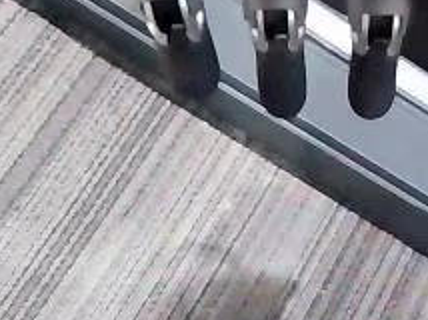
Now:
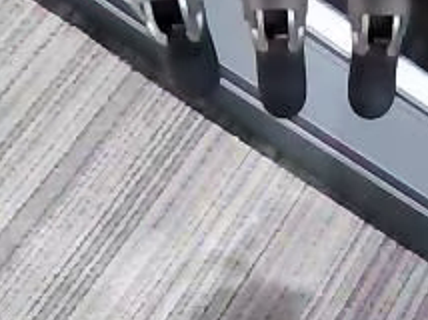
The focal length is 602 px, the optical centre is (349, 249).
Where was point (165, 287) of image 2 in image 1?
[138, 276]
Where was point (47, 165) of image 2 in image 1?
[10, 156]
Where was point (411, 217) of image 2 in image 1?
[385, 199]
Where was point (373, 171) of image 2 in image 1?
[344, 152]
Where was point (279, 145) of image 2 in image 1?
[249, 129]
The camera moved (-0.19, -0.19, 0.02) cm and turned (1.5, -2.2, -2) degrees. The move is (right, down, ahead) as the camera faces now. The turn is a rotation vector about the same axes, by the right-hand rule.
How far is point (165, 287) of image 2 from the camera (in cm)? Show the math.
Same point in image 1: (138, 276)
Lens distortion: small
With the camera's turn undone = (138, 276) rotated by (-1.5, 2.2, 2) degrees = (162, 284)
Shift in x = 162 − 165 = -3 px, too small to triangulate
Estimated depth ≈ 56.4 cm
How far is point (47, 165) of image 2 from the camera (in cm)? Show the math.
Same point in image 1: (10, 156)
Lens distortion: small
With the camera's turn undone = (10, 156) rotated by (-1.5, 2.2, 2) degrees = (44, 163)
Shift in x = 44 − 47 = -3 px, too small to triangulate
Estimated depth ≈ 56.6 cm
